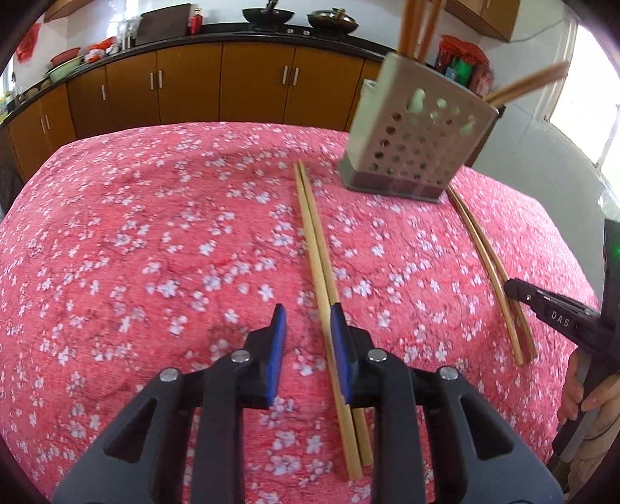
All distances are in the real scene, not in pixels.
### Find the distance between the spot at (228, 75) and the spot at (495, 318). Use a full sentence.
A straight line from the spot at (228, 75) to the spot at (495, 318) would be 142.3 cm long.

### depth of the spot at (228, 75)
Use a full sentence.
The z-distance from the camera to the spot at (228, 75) is 95.9 cm.

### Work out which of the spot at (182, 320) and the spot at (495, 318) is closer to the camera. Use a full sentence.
Between the spot at (182, 320) and the spot at (495, 318), the lens is nearest to the spot at (182, 320).

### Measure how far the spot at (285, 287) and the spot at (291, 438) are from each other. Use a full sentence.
distance from the spot at (285, 287) to the spot at (291, 438) is roughly 9.4 cm

